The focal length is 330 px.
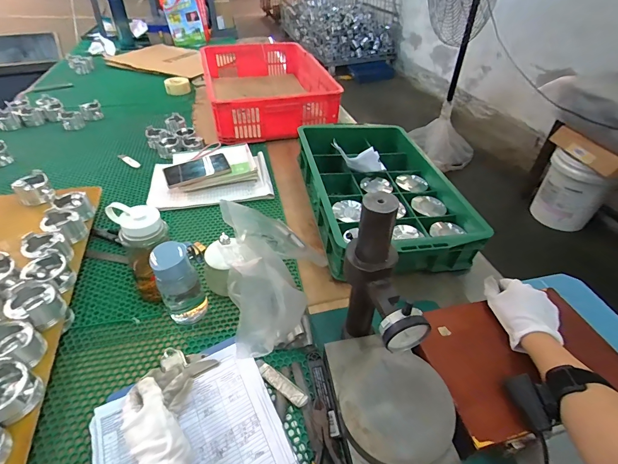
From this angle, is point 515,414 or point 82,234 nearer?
point 515,414

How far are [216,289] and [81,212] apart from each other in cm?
35.4

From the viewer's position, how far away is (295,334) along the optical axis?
1.805ft

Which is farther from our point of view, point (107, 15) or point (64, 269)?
point (107, 15)

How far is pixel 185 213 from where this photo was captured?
82.6cm

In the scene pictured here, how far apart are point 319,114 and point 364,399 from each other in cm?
93.5

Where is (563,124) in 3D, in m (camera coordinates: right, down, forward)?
(1.715, -0.725, 2.219)

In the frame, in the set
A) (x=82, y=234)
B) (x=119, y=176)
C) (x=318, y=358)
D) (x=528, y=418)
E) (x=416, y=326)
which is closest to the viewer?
(x=416, y=326)

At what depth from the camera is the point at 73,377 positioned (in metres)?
0.520

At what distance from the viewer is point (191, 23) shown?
6.599 feet

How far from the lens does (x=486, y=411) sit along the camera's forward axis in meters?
0.446

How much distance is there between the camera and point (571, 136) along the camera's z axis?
217.7 centimetres

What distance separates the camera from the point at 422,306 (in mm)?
666

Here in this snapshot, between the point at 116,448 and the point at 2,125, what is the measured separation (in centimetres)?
122.3

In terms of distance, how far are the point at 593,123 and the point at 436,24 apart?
120.2 cm

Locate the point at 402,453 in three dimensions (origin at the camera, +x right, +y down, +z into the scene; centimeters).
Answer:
(10.9, 25.7, 38.2)

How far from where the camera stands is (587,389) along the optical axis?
39.3cm

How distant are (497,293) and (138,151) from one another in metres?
1.035

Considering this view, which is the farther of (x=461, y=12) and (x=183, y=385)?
(x=461, y=12)

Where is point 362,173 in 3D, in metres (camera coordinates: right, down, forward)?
(0.145, -0.157, 0.889)

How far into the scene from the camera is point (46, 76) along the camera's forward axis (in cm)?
150.4

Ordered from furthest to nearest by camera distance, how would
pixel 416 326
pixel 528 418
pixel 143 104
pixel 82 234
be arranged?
pixel 143 104 → pixel 82 234 → pixel 528 418 → pixel 416 326

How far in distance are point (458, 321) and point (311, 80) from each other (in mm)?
1174
